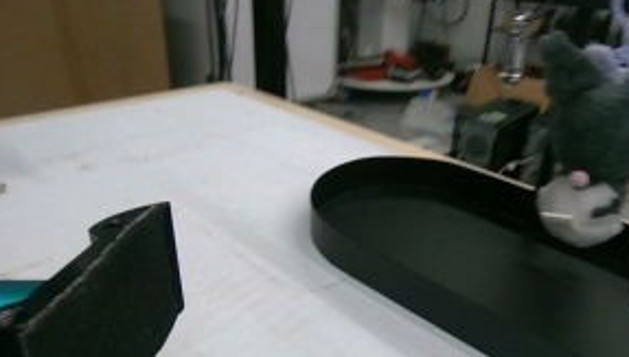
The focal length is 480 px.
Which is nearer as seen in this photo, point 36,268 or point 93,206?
point 36,268

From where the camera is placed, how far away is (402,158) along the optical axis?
16.52 inches

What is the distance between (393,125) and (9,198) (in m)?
2.39

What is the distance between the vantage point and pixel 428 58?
3299 millimetres

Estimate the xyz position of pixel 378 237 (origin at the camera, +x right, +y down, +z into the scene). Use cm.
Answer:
(4.8, 4.5, 35.6)

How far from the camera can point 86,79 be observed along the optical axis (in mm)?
1903

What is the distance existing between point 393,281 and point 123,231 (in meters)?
0.23

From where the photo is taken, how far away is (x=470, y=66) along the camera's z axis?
3309 millimetres

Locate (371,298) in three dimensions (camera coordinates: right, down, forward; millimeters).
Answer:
(36, 75, 294)

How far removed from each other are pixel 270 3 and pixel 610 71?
130.3 cm

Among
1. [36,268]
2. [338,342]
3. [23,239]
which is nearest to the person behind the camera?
[338,342]

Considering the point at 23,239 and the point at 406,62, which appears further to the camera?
the point at 406,62

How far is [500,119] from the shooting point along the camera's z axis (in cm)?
160.8

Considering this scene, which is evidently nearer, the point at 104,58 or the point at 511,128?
the point at 511,128

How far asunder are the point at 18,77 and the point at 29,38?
144 millimetres

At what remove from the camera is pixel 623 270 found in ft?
1.03

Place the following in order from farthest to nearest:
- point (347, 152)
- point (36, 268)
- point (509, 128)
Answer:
point (509, 128)
point (347, 152)
point (36, 268)

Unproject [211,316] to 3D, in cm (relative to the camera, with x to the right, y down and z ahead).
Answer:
(-6.0, 8.1, 28.1)

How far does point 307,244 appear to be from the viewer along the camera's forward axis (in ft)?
1.15

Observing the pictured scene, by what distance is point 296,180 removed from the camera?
0.45 meters

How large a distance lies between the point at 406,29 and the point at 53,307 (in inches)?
131.46

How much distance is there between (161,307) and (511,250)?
30.9 centimetres

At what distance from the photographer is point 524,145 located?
5.633ft
